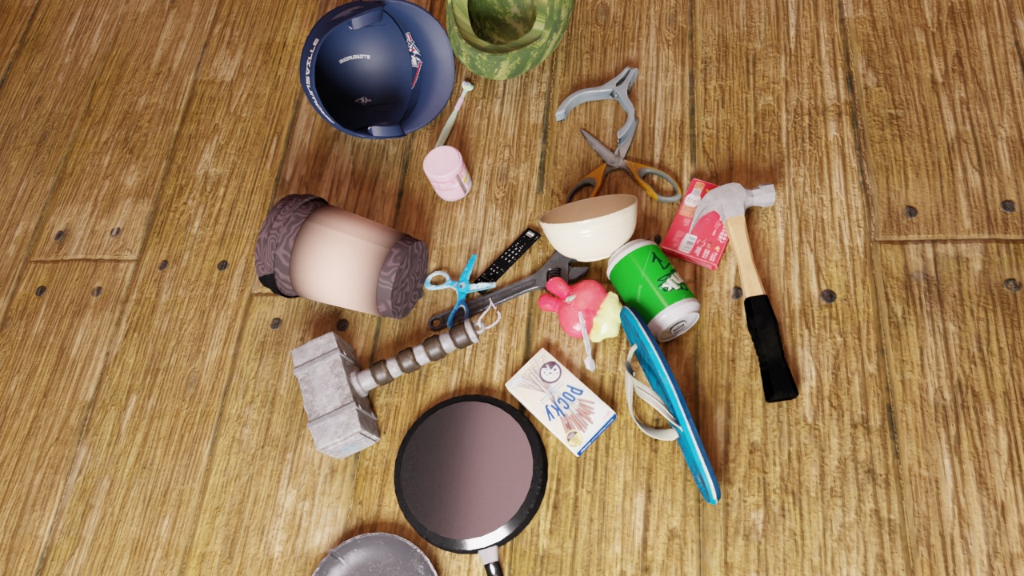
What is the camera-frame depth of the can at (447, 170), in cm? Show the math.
Opposite edges: (434, 147), (460, 199)
Actual size parallel to the image plane ≈ 9.9 cm
Size in pixels = √((460 - 434)² + (199 - 147)²) = 58 px
Focal length ≈ 730 px
Distance from the camera = focal length · actual size / size in pixels = 730 · 9.9 / 58 = 124.6 cm
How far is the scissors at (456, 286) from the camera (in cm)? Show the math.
Opposite edges: (423, 286), (477, 255)
Actual size parallel to the image plane ≈ 9.8 cm
Size in pixels = √((477 - 423)² + (286 - 255)²) = 62 px
Distance from the camera = focal length · actual size / size in pixels = 730 · 9.8 / 62 = 115.4 cm
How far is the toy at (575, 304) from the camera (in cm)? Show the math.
Opposite edges: (538, 305), (622, 305)
Actual size parallel to the image plane ≈ 12.7 cm
Size in pixels = 622 - 538 = 84 px
Distance from the camera = focal length · actual size / size in pixels = 730 · 12.7 / 84 = 110.4 cm
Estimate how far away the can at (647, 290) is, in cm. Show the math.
Opposite edges: (621, 246), (684, 333)
Actual size parallel to the image plane ≈ 15.7 cm
Size in pixels = √((684 - 621)² + (333 - 246)²) = 107 px
Distance from the camera = focal length · actual size / size in pixels = 730 · 15.7 / 107 = 107.1 cm
